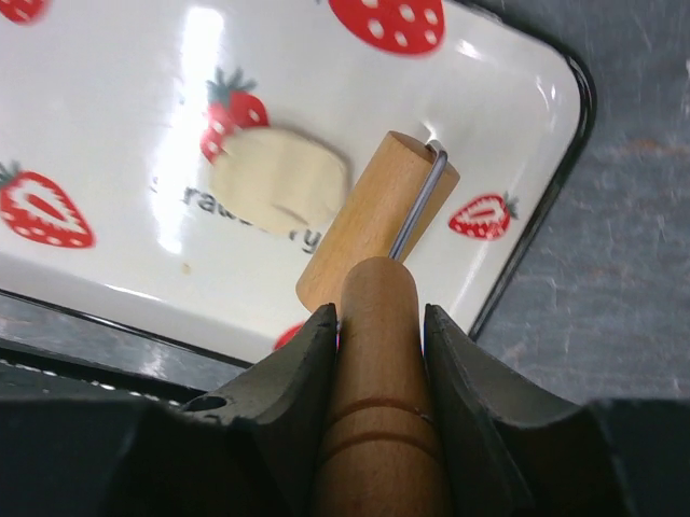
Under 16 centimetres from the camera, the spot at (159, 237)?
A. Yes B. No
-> B.
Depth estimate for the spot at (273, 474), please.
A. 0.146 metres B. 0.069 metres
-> B.
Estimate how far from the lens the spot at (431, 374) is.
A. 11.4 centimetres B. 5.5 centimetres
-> A.
